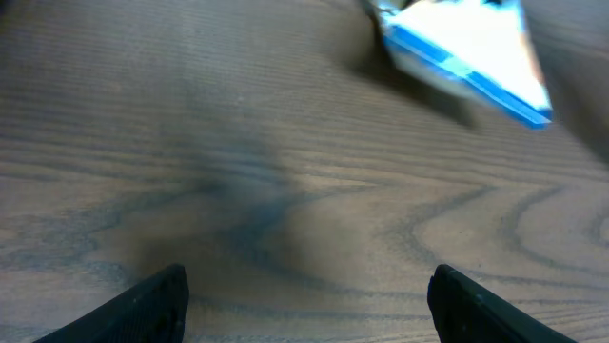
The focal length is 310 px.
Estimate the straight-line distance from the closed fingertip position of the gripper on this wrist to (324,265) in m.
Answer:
0.102

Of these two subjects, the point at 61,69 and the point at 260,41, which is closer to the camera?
the point at 61,69

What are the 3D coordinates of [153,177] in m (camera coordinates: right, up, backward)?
(-0.092, -0.003, -0.184)

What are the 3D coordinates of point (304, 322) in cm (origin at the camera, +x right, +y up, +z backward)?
(-0.2, -8.7, -17.8)

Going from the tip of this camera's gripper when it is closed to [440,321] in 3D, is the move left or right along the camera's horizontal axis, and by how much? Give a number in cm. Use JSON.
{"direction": "right", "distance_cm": 3.9}

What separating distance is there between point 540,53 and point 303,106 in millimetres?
327

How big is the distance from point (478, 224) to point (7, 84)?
1.084 feet

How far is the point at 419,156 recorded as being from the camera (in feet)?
0.823

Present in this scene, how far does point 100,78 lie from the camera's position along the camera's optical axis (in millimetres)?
198

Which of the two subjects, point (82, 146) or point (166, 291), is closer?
point (166, 291)

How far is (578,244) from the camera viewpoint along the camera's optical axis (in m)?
0.264

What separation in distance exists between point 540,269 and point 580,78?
27.4 centimetres

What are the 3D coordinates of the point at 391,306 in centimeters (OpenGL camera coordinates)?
(5.4, -8.5, -19.6)

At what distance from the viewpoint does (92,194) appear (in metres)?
0.171

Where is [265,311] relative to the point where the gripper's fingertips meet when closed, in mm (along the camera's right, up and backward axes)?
(-23, -45, -79)

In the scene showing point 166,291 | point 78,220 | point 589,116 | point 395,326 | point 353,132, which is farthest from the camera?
point 589,116

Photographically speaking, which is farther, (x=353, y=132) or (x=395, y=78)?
(x=395, y=78)

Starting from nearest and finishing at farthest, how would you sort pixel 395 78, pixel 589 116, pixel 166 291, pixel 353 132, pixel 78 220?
pixel 166 291
pixel 78 220
pixel 353 132
pixel 395 78
pixel 589 116

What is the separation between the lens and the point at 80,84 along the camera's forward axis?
0.193 meters

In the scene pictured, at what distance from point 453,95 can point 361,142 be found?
0.396 feet

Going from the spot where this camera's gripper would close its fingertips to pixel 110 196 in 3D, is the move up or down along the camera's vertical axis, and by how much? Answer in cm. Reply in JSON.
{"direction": "up", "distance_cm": 2.0}

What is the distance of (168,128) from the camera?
0.199 metres

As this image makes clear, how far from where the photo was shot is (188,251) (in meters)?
0.175

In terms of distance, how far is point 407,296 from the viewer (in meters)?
0.202

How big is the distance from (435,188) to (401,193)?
0.108 ft

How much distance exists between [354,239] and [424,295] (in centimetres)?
6.0

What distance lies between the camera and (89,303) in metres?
0.153
